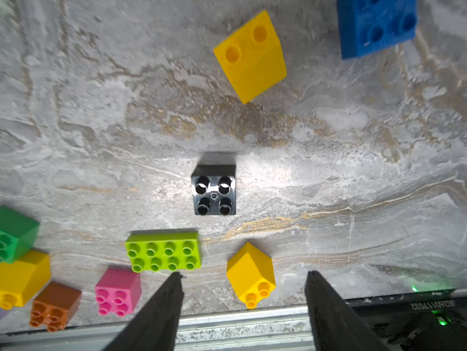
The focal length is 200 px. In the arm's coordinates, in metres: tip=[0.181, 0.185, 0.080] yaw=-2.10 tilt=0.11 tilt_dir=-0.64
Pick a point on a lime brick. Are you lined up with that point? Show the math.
Lime brick: pixel (170, 251)
Where the gripper would land: (247, 201)
Offset right in the picture ~ -0.068 m
Offset up in the picture ~ -0.043 m
Picture right, in the arm's axes = (cos(yaw), sin(yaw)) = (cos(-2.10), sin(-2.10)) = (-0.505, -0.863)
Picture up, in the arm's axes = (-sin(yaw), cos(yaw)) = (0.863, -0.505)
Move = offset right * picture right + offset up * picture up = -0.068 * (-0.505, -0.863) + (-0.043) * (0.863, -0.505) = (-0.003, 0.080) m
Target = tip + move = (0.181, 0.185) + (-0.003, 0.080) = (0.178, 0.265) m
Length of the move = sqrt((-0.003)**2 + 0.080**2) = 0.080 m
Lined up (within 0.02 m)? 0.080 >= 0.02, so no
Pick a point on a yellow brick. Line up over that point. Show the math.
Yellow brick: pixel (250, 57)
Where the gripper would land: (247, 201)
Offset right in the picture ~ 0.000 m
Offset up in the picture ~ 0.096 m
Picture right, in the arm's axes = (cos(yaw), sin(yaw)) = (cos(-2.10), sin(-2.10)) = (-0.505, -0.863)
Picture up, in the arm's axes = (-sin(yaw), cos(yaw)) = (0.863, -0.505)
Move = offset right * picture right + offset up * picture up = 0.000 * (-0.505, -0.863) + 0.096 * (0.863, -0.505) = (0.083, -0.048) m
Target = tip + move = (0.181, 0.185) + (0.083, -0.048) = (0.264, 0.137) m
Length of the move = sqrt(0.083**2 + (-0.048)**2) = 0.096 m
Lined up before the move (within 0.02 m)? 0.096 >= 0.02, so no
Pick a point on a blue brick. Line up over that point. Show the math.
Blue brick: pixel (376, 23)
Where the gripper would land: (247, 201)
Offset right in the picture ~ 0.069 m
Offset up in the picture ~ 0.113 m
Picture right, in the arm's axes = (cos(yaw), sin(yaw)) = (cos(-2.10), sin(-2.10)) = (-0.505, -0.863)
Picture up, in the arm's axes = (-sin(yaw), cos(yaw)) = (0.863, -0.505)
Move = offset right * picture right + offset up * picture up = 0.069 * (-0.505, -0.863) + 0.113 * (0.863, -0.505) = (0.063, -0.117) m
Target = tip + move = (0.181, 0.185) + (0.063, -0.117) = (0.244, 0.068) m
Length of the move = sqrt(0.063**2 + (-0.117)**2) = 0.133 m
Lined up before the move (within 0.02 m)? 0.133 >= 0.02, so no
